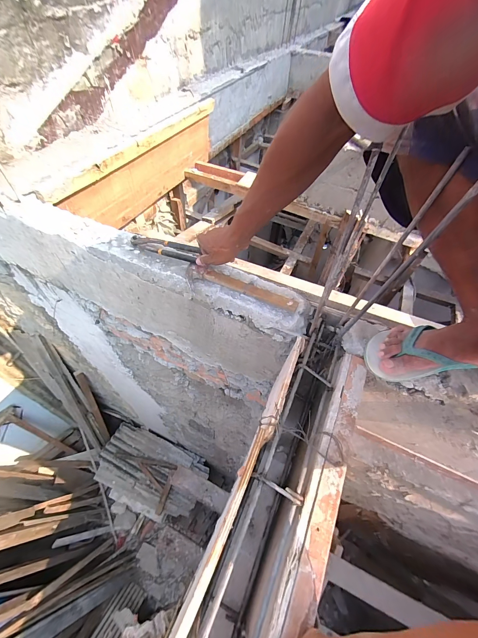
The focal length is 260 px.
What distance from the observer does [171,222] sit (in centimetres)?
185.8

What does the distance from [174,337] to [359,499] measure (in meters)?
1.290

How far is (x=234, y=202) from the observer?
196.0cm

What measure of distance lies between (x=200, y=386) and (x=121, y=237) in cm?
71.7

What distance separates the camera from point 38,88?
0.929 metres

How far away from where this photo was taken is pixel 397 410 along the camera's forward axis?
621 millimetres

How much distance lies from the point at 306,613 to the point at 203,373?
785 millimetres

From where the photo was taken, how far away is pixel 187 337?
2.630 ft

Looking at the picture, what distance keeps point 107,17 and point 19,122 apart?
56.8cm

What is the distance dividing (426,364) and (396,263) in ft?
4.923

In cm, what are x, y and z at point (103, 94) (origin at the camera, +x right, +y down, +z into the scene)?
(-59.9, -98.7, 117.2)

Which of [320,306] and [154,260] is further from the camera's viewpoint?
[154,260]

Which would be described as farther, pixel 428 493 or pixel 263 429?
pixel 428 493

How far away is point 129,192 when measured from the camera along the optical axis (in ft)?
4.098

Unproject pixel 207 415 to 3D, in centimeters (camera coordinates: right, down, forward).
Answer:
(-17.9, 54.3, 148.5)

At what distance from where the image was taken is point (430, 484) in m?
0.928

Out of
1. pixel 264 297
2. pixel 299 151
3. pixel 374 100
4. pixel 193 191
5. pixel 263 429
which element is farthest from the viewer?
pixel 193 191

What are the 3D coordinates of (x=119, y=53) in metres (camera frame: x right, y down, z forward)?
(-0.523, -1.158, 1.168)

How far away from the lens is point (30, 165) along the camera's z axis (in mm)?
936

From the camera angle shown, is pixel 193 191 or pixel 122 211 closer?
pixel 122 211

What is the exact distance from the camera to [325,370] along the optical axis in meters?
0.662

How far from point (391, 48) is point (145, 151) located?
1251 mm

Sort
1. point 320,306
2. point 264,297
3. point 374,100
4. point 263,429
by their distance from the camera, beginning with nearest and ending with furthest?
point 374,100, point 263,429, point 320,306, point 264,297
